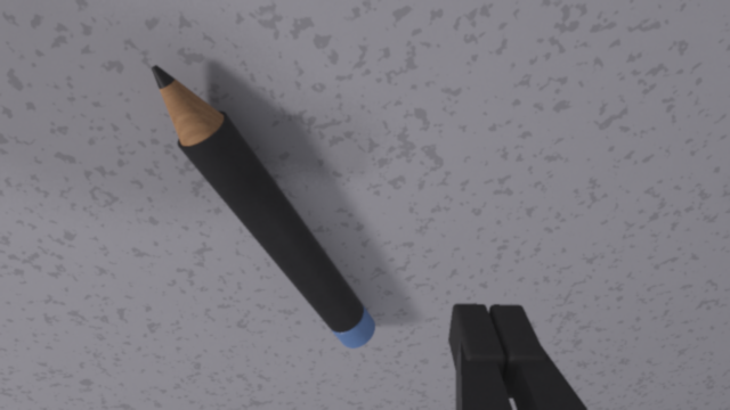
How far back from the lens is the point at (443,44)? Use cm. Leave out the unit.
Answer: 15.1
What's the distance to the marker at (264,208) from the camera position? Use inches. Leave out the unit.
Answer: 6.5
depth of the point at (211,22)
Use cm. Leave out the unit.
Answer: 14.1
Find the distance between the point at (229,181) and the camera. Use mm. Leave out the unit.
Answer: 156
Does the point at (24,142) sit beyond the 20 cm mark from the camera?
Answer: No
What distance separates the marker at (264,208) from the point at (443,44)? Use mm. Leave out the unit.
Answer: 78
